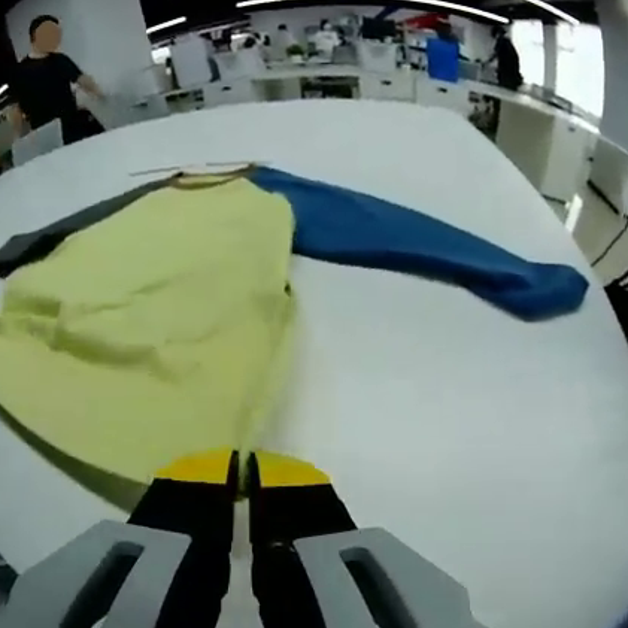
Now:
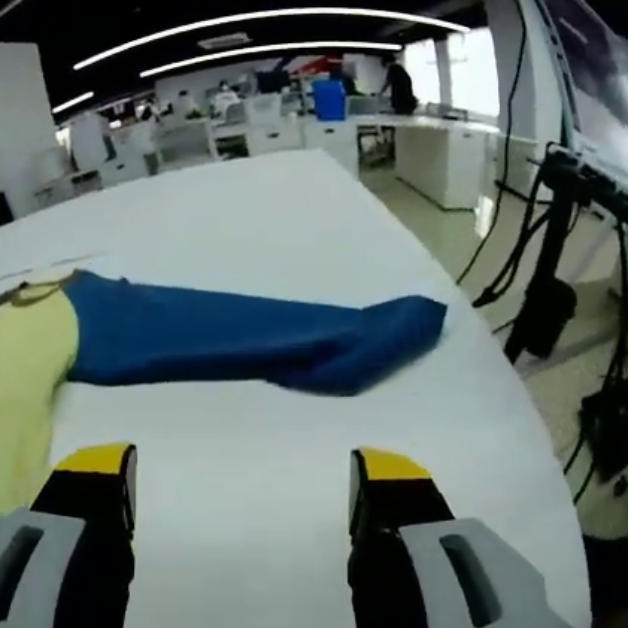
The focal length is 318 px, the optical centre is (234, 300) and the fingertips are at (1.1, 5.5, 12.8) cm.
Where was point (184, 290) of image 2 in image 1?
[380, 200]
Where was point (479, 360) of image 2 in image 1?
[612, 331]
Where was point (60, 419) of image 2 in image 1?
[297, 284]
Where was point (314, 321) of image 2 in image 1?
[497, 258]
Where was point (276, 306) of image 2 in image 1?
[465, 237]
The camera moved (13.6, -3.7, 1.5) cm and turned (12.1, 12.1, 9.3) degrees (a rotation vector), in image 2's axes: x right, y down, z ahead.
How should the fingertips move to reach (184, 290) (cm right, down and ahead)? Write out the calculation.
Match in image 1: (380, 200)
Lens distortion: too large to triangulate
Depth by eye ≈ 31.1 cm
Right of the camera ≈ -5.0 cm
Down from the camera ≈ -1.1 cm
From the fingertips = (right, down, depth) - fingertips = (-5.0, -1.1, 31.1) - (1.1, 5.5, 12.8) = (-6.1, -6.6, 18.3) cm
Would closing now pinch that exact spot? no
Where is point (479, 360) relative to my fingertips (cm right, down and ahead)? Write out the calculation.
Match in image 1: (612, 331)
Lens distortion: too large to triangulate
Depth by eye ≈ 17.6 cm
Right of the camera ≈ 17.6 cm
Down from the camera ≈ 4.3 cm
From the fingertips = (right, down, depth) - fingertips = (17.6, 4.3, 17.6) - (1.1, 5.5, 12.8) = (16.5, -1.2, 4.8) cm
Would closing now pinch that exact spot? no
